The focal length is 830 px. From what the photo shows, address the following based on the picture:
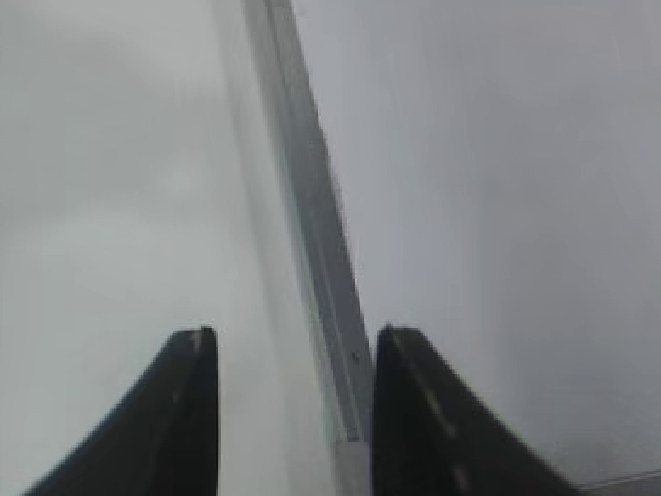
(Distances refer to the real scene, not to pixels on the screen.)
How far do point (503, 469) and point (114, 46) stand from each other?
326 mm

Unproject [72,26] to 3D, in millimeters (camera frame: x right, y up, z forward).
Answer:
(-118, 101, 369)

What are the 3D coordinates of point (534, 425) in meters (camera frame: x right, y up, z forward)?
(0.081, -0.070, 0.348)

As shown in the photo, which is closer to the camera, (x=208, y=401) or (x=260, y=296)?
(x=208, y=401)

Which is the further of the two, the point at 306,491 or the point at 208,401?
the point at 306,491

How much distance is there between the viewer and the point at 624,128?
39.0 cm

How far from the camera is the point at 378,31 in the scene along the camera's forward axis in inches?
15.14

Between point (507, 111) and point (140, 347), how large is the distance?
19.3 centimetres

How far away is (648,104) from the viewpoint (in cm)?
39.5

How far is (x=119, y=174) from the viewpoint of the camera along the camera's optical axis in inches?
13.91

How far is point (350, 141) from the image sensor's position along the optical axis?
36.8 cm

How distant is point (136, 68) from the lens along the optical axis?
1.206 feet

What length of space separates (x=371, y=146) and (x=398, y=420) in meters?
0.27

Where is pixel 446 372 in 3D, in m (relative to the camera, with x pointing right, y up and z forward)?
(0.014, -0.015, 0.106)

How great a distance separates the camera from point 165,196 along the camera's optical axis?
0.35m

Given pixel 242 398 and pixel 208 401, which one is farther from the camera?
pixel 242 398

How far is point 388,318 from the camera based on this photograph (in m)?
0.35

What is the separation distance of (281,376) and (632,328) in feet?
0.49

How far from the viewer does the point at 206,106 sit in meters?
0.37

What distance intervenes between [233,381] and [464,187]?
130mm

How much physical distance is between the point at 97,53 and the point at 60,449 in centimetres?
17.0
